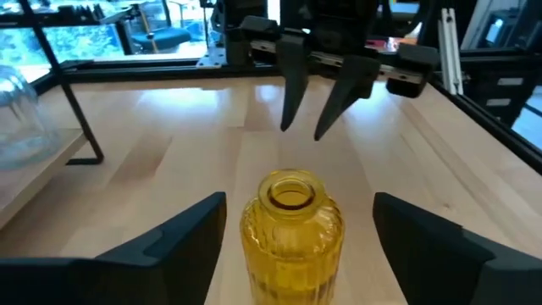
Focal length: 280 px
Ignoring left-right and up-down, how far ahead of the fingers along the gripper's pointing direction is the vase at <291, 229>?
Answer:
approximately 0.008 metres
